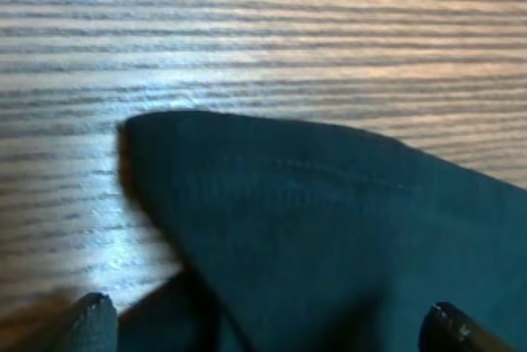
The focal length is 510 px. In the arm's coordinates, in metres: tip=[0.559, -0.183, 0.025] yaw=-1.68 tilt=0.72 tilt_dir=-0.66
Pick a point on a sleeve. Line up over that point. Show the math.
Sleeve: at (365, 219)
Going straight down, the gripper lands at: (220, 300)
Gap right in the picture ≈ 0.040 m
Gap up in the picture ≈ 0.019 m
Picture right, in the arm's axes = (cos(yaw), sin(yaw)) = (cos(-1.68), sin(-1.68)) = (-0.109, -0.994)
Picture up, in the arm's axes = (-sin(yaw), cos(yaw)) = (0.994, -0.109)
Move = gap right × picture right + gap up × picture up = 0.040 × (-0.109, -0.994) + 0.019 × (0.994, -0.109) = (0.015, -0.042) m
Goal = tip + move = (0.559, -0.183) + (0.015, -0.042) = (0.574, -0.225) m
Distance to move = √(0.015² + (-0.042)²) = 0.045 m
Lined up to begin with (within 0.02 m)? 0.045 ≥ 0.02, so no
